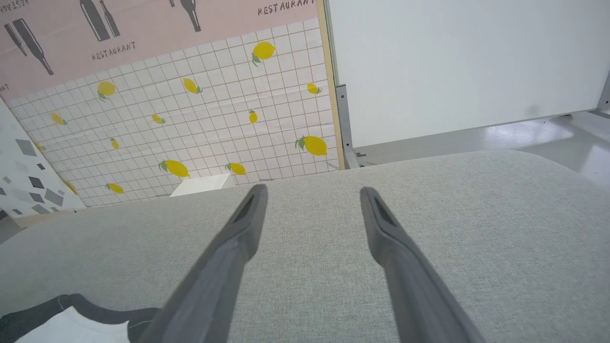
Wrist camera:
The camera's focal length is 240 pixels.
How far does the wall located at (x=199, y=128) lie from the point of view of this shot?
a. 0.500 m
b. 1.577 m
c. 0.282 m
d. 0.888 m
d.
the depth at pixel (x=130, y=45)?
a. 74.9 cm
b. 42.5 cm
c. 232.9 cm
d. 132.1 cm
a.
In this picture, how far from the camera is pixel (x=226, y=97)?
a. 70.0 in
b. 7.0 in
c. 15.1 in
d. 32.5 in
d.
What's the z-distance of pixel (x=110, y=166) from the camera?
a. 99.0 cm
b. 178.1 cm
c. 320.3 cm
a.
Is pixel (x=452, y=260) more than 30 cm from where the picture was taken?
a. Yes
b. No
b.
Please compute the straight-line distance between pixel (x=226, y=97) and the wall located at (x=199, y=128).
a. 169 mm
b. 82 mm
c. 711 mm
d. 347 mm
a.
